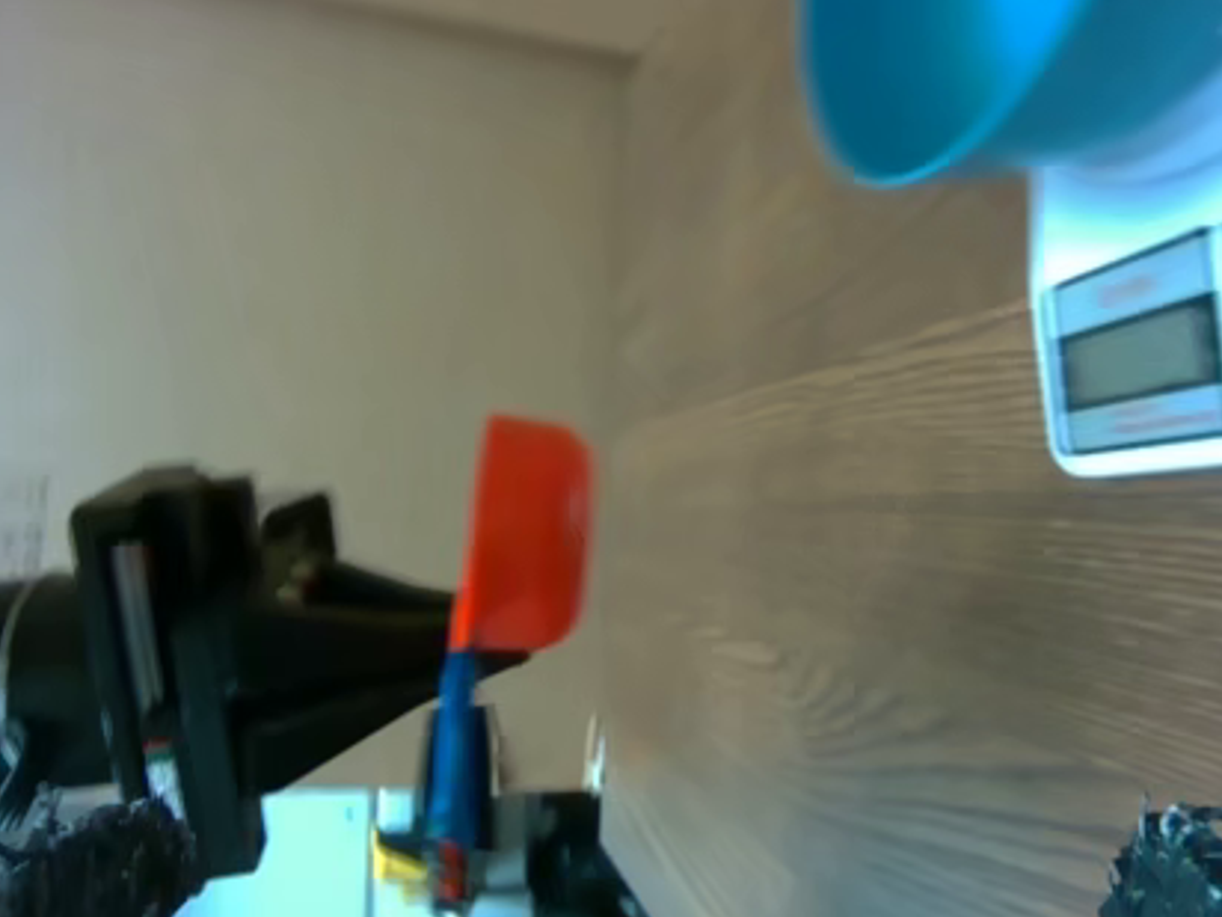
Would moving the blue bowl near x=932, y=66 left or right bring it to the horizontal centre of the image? left
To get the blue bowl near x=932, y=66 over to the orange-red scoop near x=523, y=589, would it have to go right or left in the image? left
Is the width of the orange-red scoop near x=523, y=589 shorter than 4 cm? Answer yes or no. yes
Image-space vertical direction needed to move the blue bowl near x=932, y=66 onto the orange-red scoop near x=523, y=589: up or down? down
